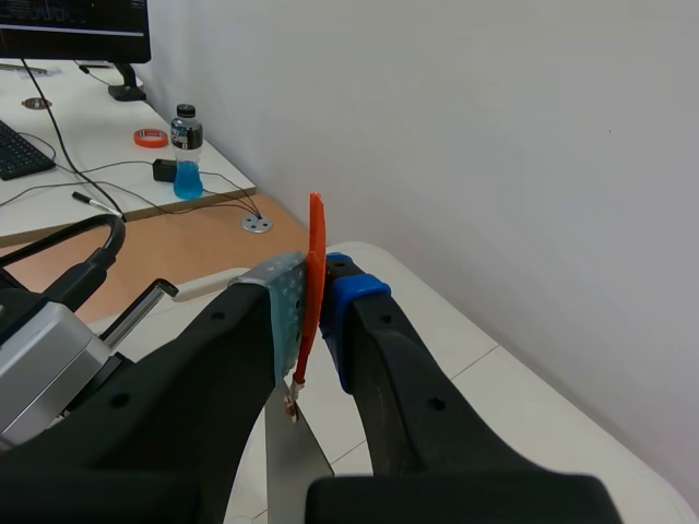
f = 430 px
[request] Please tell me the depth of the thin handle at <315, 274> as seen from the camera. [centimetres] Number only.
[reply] 11.6
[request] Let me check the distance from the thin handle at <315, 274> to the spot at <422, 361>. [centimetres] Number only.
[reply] 4.8
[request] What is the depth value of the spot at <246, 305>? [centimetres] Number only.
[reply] 9.2
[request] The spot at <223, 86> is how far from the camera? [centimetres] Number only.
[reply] 117.1
